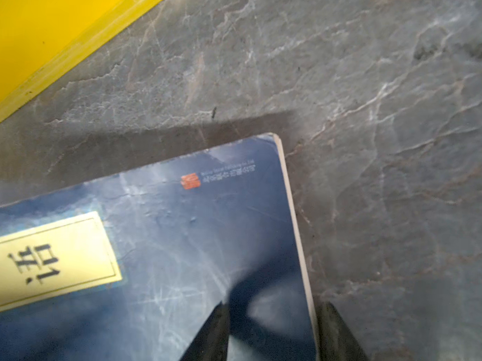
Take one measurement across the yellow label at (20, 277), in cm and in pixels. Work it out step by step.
Physical span ≈ 3.1 cm
Endpoints: (9, 234), (28, 303)
Span in pixels = √((28 - 9)² + (303 - 234)²) = 72 px
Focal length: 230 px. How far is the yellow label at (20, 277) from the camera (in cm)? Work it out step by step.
Distance = focal length · physical span / span in pixels = 230 · 3.1 / 72 = 9.9 cm
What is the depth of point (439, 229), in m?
0.081
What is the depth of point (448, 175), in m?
0.081
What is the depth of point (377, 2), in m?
0.090
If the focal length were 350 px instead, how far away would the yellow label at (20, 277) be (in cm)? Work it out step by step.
Distance = focal length · physical span / span in pixels = 350 · 3.1 / 72 = 15.1 cm
